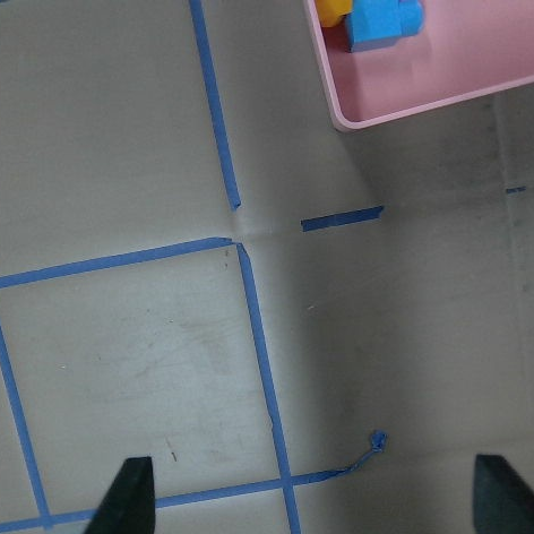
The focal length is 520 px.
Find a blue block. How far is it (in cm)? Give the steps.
Position in the image: (377, 23)
Endpoints: (345, 26), (421, 26)
Size in the image = 421 - 345 = 76 px
Real size ≈ 6.0 cm
Depth = focal length · real size / size in the image = 520 · 6.0 / 76 = 41.1 cm
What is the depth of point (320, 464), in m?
0.501
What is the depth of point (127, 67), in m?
0.451
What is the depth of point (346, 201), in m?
0.464
